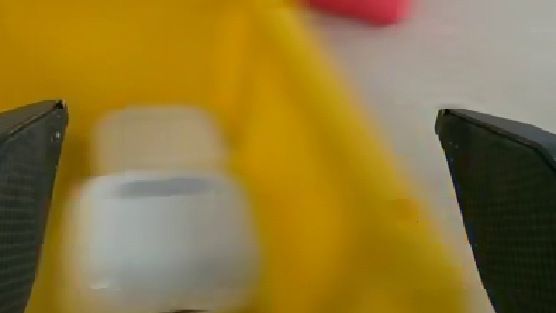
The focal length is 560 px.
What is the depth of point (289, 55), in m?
0.17
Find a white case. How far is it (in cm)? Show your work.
Location: (161, 251)
Opposite edges: (61, 255), (256, 255)
Size in pixels = 256 - 61 = 195 px
True size ≈ 6.0 cm
Distance = focal length * true size / size in pixels = 560 * 6.0 / 195 = 17.2 cm
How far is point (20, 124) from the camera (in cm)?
8.1
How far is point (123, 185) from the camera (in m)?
0.18
